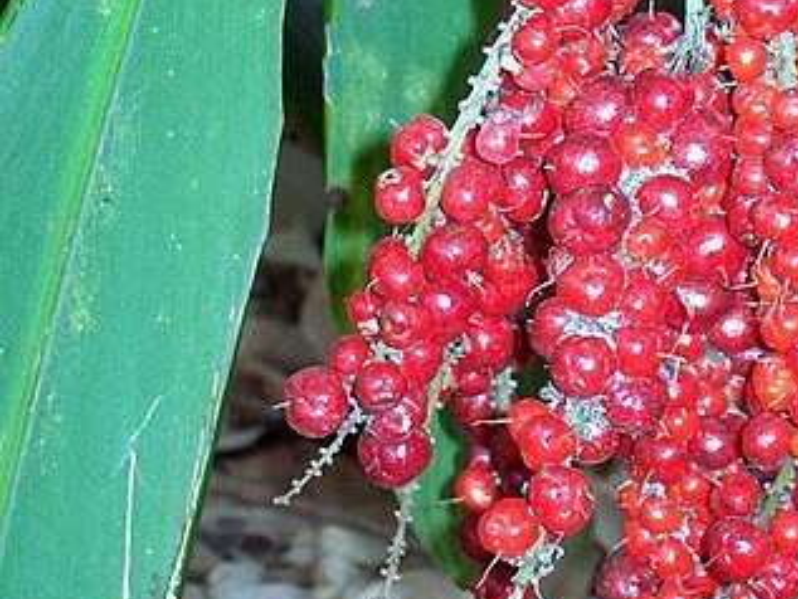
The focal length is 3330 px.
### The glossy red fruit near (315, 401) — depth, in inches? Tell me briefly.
The camera is 20.0 inches from the glossy red fruit near (315, 401).

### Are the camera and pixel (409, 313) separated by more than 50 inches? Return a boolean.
false

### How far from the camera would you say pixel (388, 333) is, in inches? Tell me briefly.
It's 19.8 inches away.

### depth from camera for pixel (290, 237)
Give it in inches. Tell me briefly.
The camera is 42.3 inches from pixel (290, 237).

